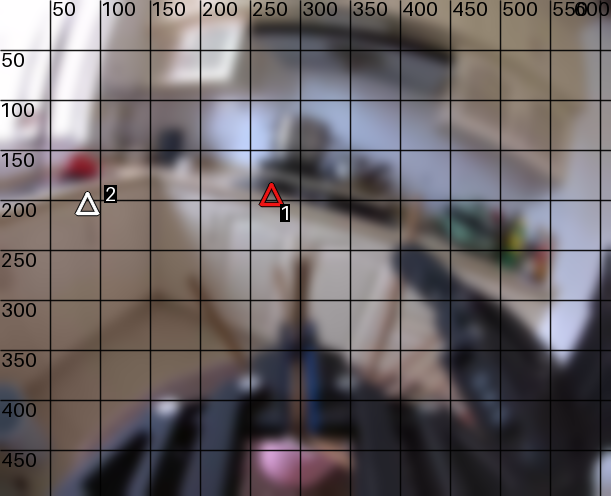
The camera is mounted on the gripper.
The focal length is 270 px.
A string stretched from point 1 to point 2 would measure 78.0 centimeters.
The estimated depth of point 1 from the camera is 107.4 centimeters.
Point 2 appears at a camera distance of 77.2 centimeters.
